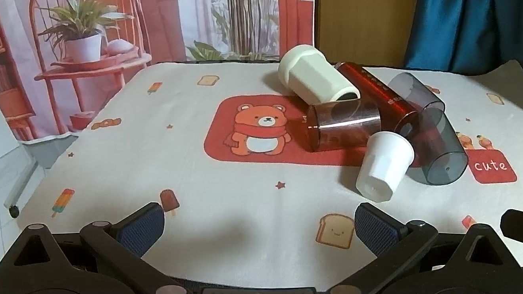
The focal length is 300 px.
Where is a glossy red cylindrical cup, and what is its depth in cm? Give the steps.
Location: (339, 125)
Opposite edges: (341, 100), (346, 148)
Span in the image = √((346 - 341)² + (148 - 100)²) = 48 px
True span ≈ 6.6 cm
Distance from the camera = focal length × true span / span in the image = 300 × 6.6 / 48 = 41.2 cm
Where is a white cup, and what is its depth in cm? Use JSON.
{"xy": [389, 155], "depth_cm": 32.0}
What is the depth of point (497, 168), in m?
0.35
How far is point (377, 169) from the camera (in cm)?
31.3
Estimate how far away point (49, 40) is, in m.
0.75
